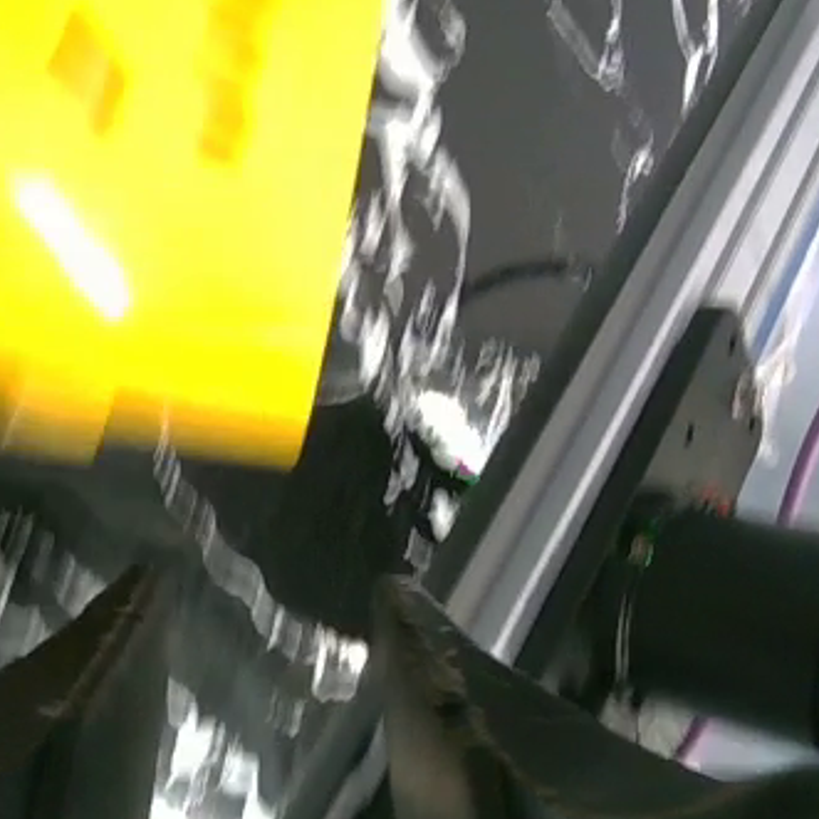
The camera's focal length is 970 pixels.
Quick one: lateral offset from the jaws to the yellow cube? 0.7 inches to the left.
